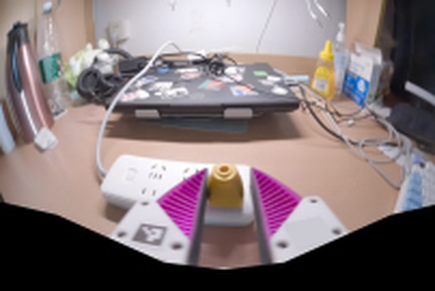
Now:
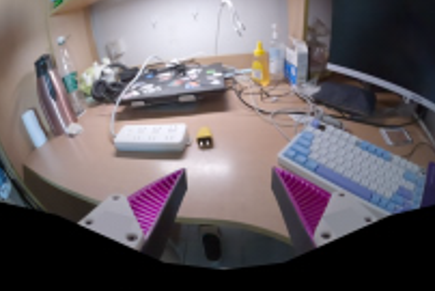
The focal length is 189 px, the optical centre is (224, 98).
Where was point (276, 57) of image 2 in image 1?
[340, 65]
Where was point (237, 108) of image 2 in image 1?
[313, 135]
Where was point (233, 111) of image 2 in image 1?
[308, 138]
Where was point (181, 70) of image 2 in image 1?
[219, 64]
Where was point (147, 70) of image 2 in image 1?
[161, 60]
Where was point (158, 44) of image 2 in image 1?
[175, 31]
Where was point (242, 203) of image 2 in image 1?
hidden
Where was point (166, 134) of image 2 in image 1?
hidden
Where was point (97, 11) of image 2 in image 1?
out of view
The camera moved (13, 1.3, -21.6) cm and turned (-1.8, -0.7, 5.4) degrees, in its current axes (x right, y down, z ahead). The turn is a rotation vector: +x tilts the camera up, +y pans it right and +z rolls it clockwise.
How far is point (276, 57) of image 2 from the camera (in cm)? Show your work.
In image 1: (340, 65)
Lens distortion: too large to triangulate
Depth by eye ≈ 66.1 cm
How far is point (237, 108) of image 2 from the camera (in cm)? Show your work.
In image 1: (313, 135)
Lens distortion: too large to triangulate
Depth by eye ≈ 53.1 cm
